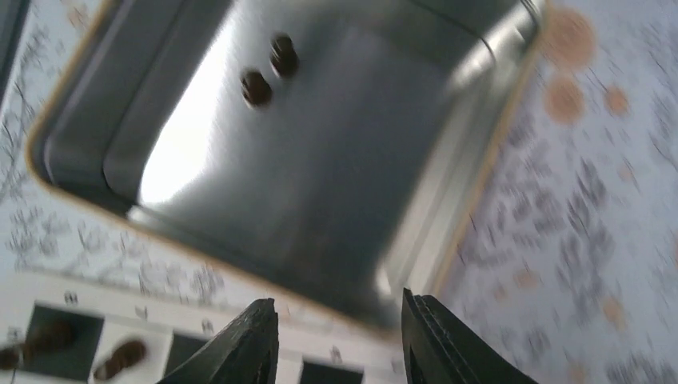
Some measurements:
A string stretched from the surface at column 3, row 237 to the surface at column 507, row 168 would measure 0.291 m.
Of the surface at column 3, row 237 and the surface at column 588, row 130, the camera is farther from the surface at column 588, row 130.
Measured from the camera, the surface at column 507, row 168 is 0.215 m away.
Looking through the camera, the surface at column 20, row 86 is about 0.189 m away.
Relative to the camera, the surface at column 340, row 332 sits at a depth of 0.199 m.
